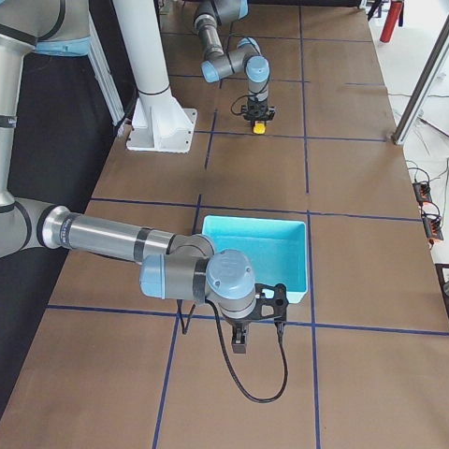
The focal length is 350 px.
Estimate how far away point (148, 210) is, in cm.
124.2
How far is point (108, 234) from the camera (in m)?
0.714
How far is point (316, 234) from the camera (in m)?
1.188
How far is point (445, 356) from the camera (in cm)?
95.6
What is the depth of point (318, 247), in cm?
116.0
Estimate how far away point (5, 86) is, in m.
0.566
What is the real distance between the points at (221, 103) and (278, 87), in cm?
30.1
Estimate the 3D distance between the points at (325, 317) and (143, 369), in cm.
53.5
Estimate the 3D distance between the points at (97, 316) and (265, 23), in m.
1.858
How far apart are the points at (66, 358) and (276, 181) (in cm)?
88.9
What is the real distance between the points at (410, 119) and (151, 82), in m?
0.983
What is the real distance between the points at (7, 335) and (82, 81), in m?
0.924
